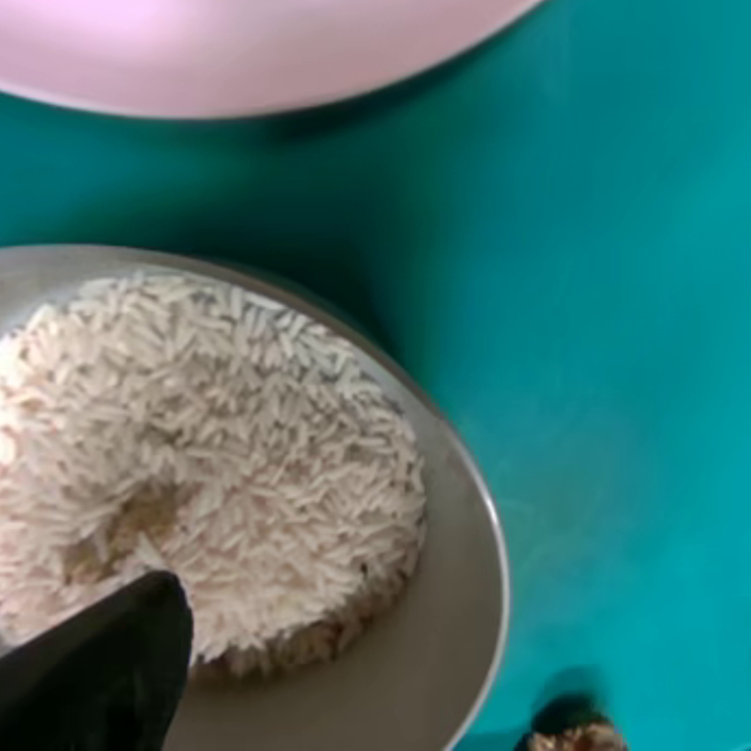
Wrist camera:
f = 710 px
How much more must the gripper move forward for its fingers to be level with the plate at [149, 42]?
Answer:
Roughly 5.7 cm.
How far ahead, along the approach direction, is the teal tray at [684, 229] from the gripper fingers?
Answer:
7.6 cm or so.
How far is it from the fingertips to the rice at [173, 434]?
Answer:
It measures 7.3 cm.
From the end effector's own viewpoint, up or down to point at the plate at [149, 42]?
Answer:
Up from the camera's view.
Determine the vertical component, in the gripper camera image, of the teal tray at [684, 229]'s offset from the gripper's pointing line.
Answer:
Roughly 3.1 cm up.
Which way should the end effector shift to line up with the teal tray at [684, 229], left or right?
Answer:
Right.
